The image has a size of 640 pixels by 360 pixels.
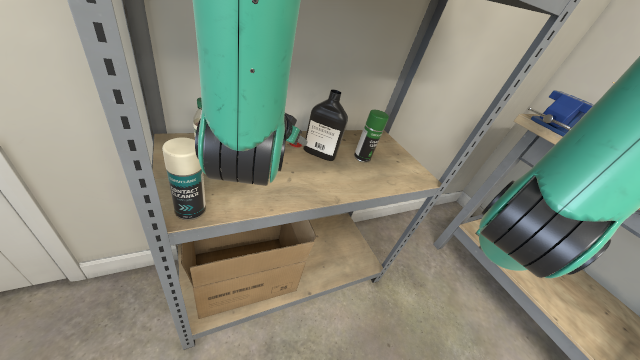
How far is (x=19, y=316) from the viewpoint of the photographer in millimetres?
890

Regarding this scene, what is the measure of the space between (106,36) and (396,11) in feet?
2.706

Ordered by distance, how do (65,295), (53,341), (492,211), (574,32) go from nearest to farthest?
(492,211), (53,341), (65,295), (574,32)

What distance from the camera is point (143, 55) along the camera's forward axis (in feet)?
2.084

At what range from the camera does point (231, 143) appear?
23.9 centimetres

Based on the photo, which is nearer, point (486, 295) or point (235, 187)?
point (235, 187)

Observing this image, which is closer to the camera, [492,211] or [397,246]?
[492,211]

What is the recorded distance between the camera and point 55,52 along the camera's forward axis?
57.2 centimetres

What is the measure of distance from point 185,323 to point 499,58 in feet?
5.416

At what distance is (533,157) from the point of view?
1.087 metres

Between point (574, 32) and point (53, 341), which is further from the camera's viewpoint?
point (574, 32)

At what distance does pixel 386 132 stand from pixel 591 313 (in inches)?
49.01

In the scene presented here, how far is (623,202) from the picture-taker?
0.208 metres

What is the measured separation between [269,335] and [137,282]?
593 millimetres

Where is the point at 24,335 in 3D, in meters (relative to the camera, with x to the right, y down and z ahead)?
(-0.996, 0.524, 0.855)

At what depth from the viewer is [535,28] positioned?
1.135m

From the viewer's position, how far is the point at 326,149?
834 mm

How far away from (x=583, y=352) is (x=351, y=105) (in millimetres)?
1348

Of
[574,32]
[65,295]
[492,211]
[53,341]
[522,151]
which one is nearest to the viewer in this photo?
[492,211]

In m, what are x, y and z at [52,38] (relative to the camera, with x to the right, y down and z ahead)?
(-0.586, -0.310, 0.556)

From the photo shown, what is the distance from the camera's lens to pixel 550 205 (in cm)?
23.1

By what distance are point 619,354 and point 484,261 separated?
1.771ft

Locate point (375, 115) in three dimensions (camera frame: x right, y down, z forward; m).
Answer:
(0.176, -0.204, 0.804)
